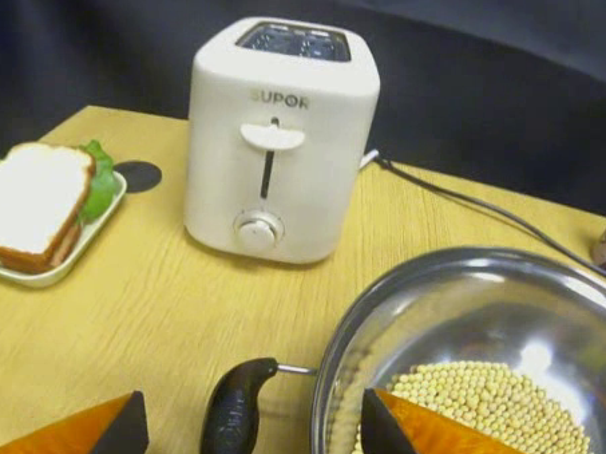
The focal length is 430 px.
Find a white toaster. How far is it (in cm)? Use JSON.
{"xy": [284, 71], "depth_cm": 23.1}
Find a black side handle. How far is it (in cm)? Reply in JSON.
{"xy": [230, 419], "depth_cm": 14.0}
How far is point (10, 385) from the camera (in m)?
0.19
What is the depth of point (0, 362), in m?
0.20
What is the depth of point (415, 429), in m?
0.12
